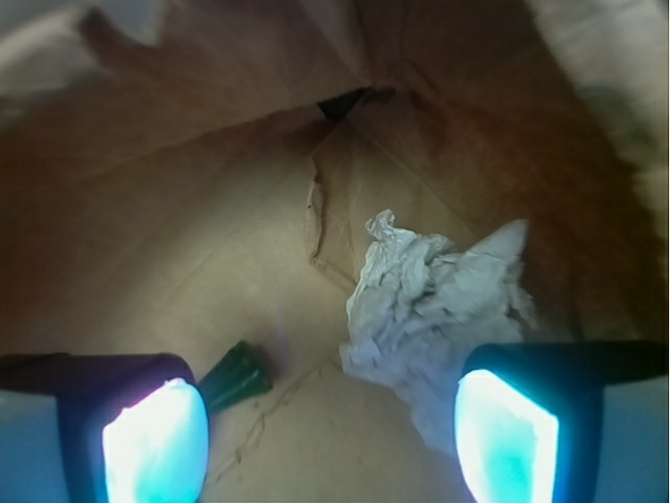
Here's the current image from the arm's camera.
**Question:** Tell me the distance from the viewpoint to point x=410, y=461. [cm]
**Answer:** 13.1cm.

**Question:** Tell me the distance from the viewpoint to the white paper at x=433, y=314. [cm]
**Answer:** 9.2cm.

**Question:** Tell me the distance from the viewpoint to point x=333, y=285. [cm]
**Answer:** 13.6cm.

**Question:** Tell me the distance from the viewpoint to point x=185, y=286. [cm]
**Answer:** 13.4cm.

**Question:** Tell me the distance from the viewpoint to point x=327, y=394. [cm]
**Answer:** 13.4cm.

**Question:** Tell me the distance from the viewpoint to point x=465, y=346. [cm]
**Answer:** 9.1cm.

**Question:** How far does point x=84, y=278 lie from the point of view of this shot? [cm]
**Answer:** 12.1cm.

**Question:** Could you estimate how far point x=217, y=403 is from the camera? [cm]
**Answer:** 11.6cm.

